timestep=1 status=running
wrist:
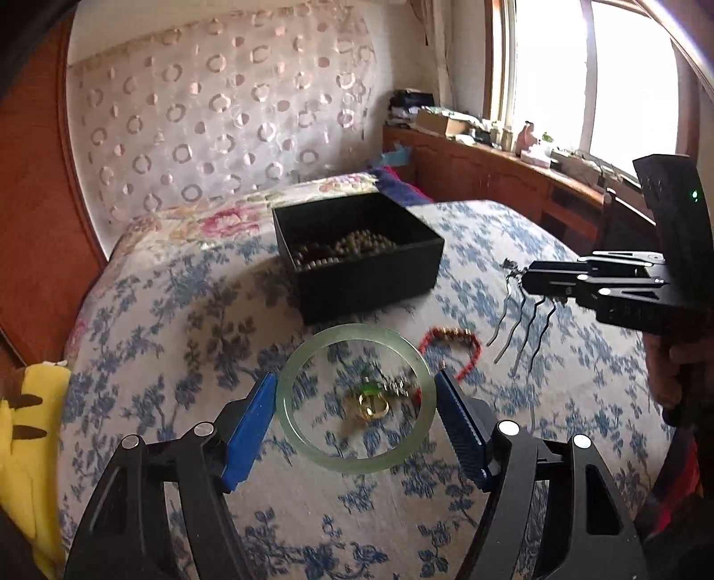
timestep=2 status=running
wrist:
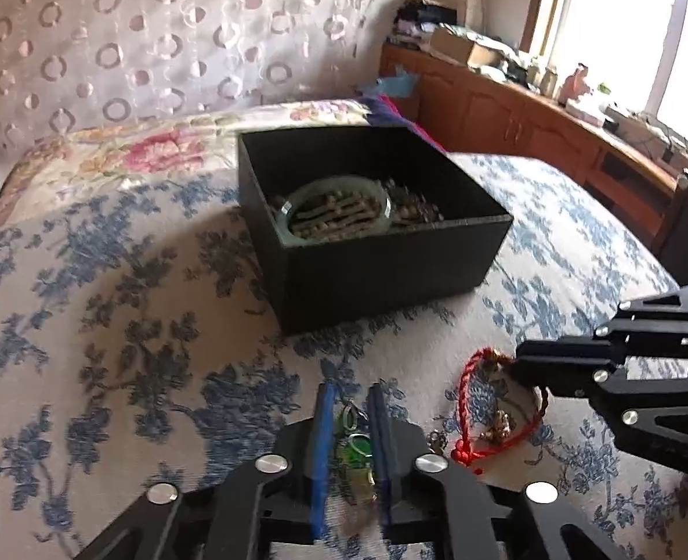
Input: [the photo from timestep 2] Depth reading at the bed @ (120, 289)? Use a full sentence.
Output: The distance between the camera and the bed @ (120, 289) comes out to 0.2 meters.
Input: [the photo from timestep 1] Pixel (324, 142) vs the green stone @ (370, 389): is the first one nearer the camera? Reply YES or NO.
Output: NO
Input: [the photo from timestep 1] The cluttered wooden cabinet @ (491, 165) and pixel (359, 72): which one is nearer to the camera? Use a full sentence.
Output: Checking the cluttered wooden cabinet @ (491, 165) against pixel (359, 72), the one with less depth is the cluttered wooden cabinet @ (491, 165).
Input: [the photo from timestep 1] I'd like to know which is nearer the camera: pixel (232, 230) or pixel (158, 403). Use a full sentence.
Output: Pixel (232, 230) and pixel (158, 403) differ in depth, and the closer of them is pixel (158, 403).
